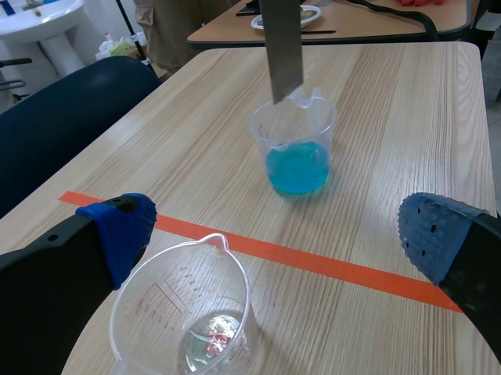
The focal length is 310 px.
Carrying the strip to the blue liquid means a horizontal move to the left in the frame.
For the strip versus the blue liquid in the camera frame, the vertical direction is down.
